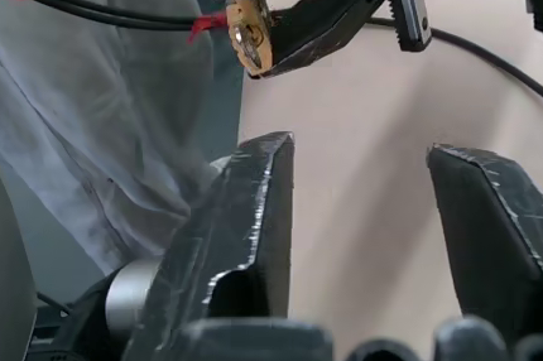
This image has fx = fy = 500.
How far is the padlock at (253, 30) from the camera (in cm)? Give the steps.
Actual span: about 1.2 cm
Endpoints: (230, 35), (270, 28)
Span in the image = sqrt((270 - 230)^2 + (35 - 28)^2) = 41 px
Distance = focal length * actual span / span in the image = 500 * 1.2 / 41 = 14.6 cm
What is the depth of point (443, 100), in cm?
31.0
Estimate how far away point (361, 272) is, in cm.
23.6
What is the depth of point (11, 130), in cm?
69.1
